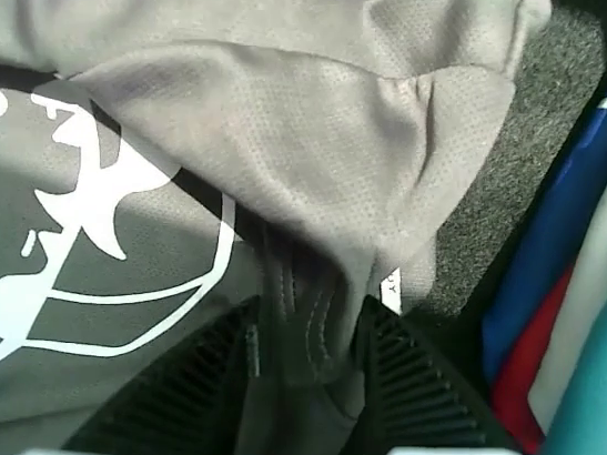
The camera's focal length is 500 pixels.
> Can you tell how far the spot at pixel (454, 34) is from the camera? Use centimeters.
15.0 cm
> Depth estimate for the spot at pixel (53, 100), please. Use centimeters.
14.9 cm
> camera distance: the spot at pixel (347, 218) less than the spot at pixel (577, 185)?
Yep
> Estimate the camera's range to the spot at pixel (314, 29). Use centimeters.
15.3 cm
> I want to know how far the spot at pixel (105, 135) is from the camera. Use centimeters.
15.1 cm
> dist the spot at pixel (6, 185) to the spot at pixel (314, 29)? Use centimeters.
10.5 cm
